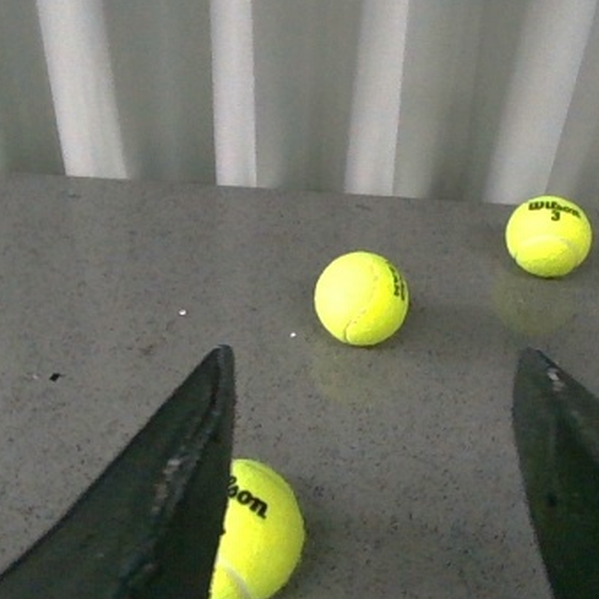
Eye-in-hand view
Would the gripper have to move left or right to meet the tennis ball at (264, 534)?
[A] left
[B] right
A
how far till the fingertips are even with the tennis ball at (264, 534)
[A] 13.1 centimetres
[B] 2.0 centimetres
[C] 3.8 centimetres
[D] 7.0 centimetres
A
